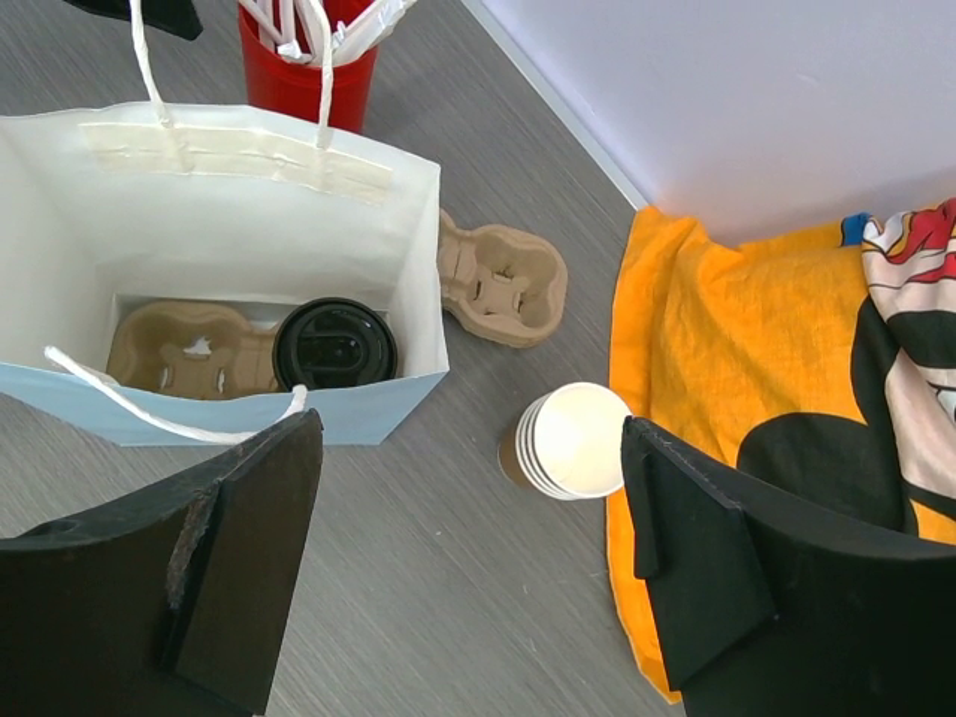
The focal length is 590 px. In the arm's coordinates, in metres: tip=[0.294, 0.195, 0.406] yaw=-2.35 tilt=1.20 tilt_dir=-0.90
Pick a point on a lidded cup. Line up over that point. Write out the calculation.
Lidded cup: at (335, 344)
Where the gripper would land: (342, 509)
Offset right in the picture ≈ -0.023 m
Offset up in the picture ≈ 0.106 m
Picture right, in the arm's axes = (cos(yaw), sin(yaw)) = (cos(-2.35), sin(-2.35)) = (-0.703, -0.711)
Picture up, in the arm's axes = (-sin(yaw), cos(yaw)) = (0.711, -0.703)
Move = offset right × picture right + offset up × picture up = -0.023 × (-0.703, -0.711) + 0.106 × (0.711, -0.703) = (0.092, -0.058) m
Target = tip + move = (0.294, 0.195) + (0.092, -0.058) = (0.386, 0.137) m
Distance to move = √(0.092² + (-0.058)²) = 0.109 m
Lined up before the move (within 0.02 m)? 0.109 ≥ 0.02, so no
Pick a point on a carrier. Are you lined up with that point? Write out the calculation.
Carrier: at (142, 351)
Where the gripper would land: (342, 509)
Offset right in the picture ≈ -0.167 m
Offset up in the picture ≈ 0.113 m
Picture right, in the arm's axes = (cos(yaw), sin(yaw)) = (cos(-2.35), sin(-2.35)) = (-0.703, -0.711)
Picture up, in the arm's axes = (-sin(yaw), cos(yaw)) = (0.711, -0.703)
Move = offset right × picture right + offset up × picture up = -0.167 × (-0.703, -0.711) + 0.113 × (0.711, -0.703) = (0.198, 0.039) m
Target = tip + move = (0.294, 0.195) + (0.198, 0.039) = (0.492, 0.234) m
Distance to move = √(0.198² + 0.039²) = 0.202 m
Lined up (within 0.02 m)? 0.202 ≥ 0.02, so no
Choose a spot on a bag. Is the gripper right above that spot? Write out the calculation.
Bag: at (224, 209)
Where the gripper would land: (342, 509)
Offset right in the picture ≈ -0.100 m
Offset up in the picture ≈ 0.167 m
Picture right, in the arm's axes = (cos(yaw), sin(yaw)) = (cos(-2.35), sin(-2.35)) = (-0.703, -0.711)
Picture up, in the arm's axes = (-sin(yaw), cos(yaw)) = (0.711, -0.703)
Move = offset right × picture right + offset up × picture up = -0.100 × (-0.703, -0.711) + 0.167 × (0.711, -0.703) = (0.189, -0.046) m
Target = tip + move = (0.294, 0.195) + (0.189, -0.046) = (0.483, 0.149) m
Distance to move = √(0.189² + (-0.046)²) = 0.195 m
Lined up (within 0.02 m)? 0.195 ≥ 0.02, so no
